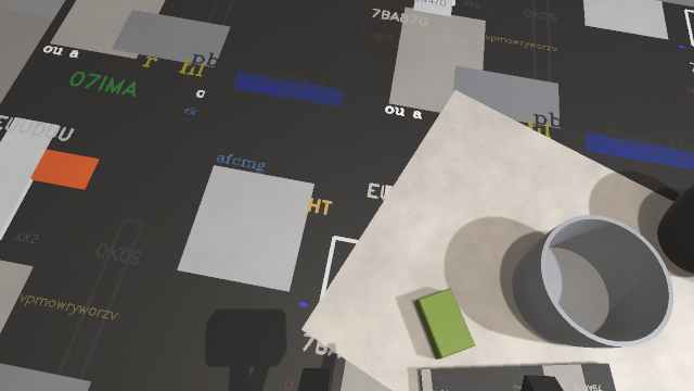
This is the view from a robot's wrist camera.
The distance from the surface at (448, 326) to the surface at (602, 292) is 15.9 cm.
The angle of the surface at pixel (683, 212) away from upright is 7°.
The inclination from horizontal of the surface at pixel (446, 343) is 0°.
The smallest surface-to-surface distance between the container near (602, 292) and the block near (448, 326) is 5.5 cm.
